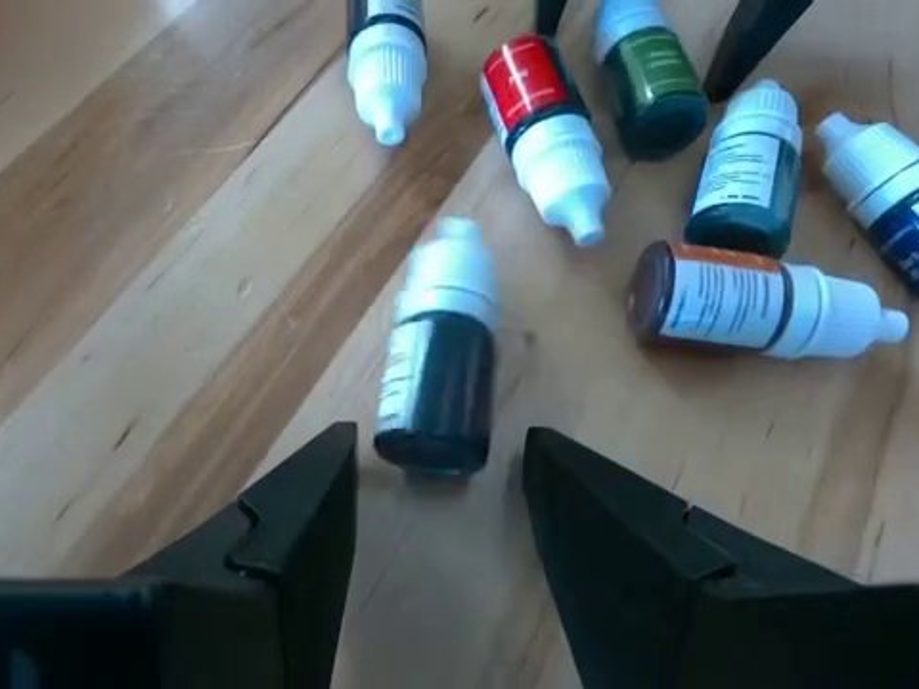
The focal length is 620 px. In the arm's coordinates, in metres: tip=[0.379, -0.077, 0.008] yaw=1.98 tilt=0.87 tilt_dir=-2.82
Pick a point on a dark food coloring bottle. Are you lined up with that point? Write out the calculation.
Dark food coloring bottle: at (435, 402)
Going straight down, the gripper lands at: (452, 457)
Offset right in the image ≈ -0.005 m
Offset up in the image ≈ 0.003 m
Image right, in the arm's axes = (cos(yaw), sin(yaw)) = (cos(1.98), sin(1.98)) = (-0.398, 0.917)
Image up, in the arm's axes = (-sin(yaw), cos(yaw)) = (-0.917, -0.398)
Move = offset right * image right + offset up * image up = -0.005 * (-0.398, 0.917) + 0.003 * (-0.917, -0.398) = (-0.001, -0.006) m
Goal = tip + move = (0.379, -0.077) + (-0.001, -0.006) = (0.378, -0.083) m
Length of the move = sqrt((-0.001)^2 + (-0.006)^2) = 0.006 m
Lined up (within 0.02 m)? 0.006 < 0.02, so yes
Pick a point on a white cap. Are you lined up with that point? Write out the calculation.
White cap: at (387, 67)
Going straight down, the gripper lands at: (452, 457)
Offset right in the image ≈ -0.013 m
Offset up in the image ≈ 0.080 m
Image right, in the arm's axes = (cos(yaw), sin(yaw)) = (cos(1.98), sin(1.98)) = (-0.398, 0.917)
Image up, in the arm's axes = (-sin(yaw), cos(yaw)) = (-0.917, -0.398)
Move = offset right * image right + offset up * image up = -0.013 * (-0.398, 0.917) + 0.080 * (-0.917, -0.398) = (-0.068, -0.044) m
Goal = tip + move = (0.379, -0.077) + (-0.068, -0.044) = (0.311, -0.121) m
Length of the move = sqrt((-0.068)^2 + (-0.044)^2) = 0.081 m
Lined up (within 0.02 m)? 0.081 >= 0.02, so no
